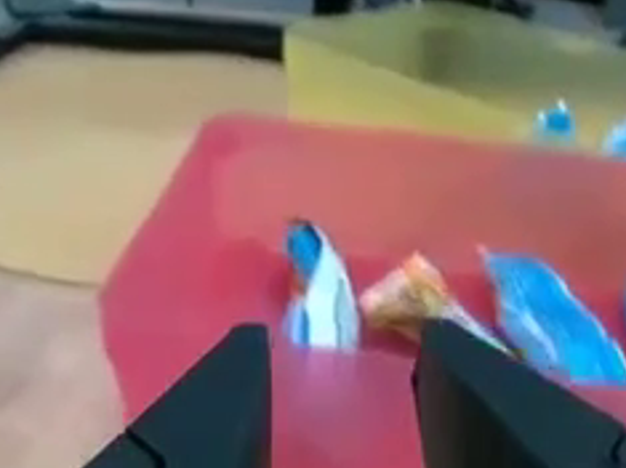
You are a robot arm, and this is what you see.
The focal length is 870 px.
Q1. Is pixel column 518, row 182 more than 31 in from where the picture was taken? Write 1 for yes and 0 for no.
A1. 0

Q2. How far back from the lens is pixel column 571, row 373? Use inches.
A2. 13.7

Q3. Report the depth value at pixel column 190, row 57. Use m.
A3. 0.756

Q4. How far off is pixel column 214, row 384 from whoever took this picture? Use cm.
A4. 8.6

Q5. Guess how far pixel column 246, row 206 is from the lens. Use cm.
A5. 45.2

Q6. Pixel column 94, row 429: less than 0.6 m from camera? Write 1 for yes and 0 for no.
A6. 1

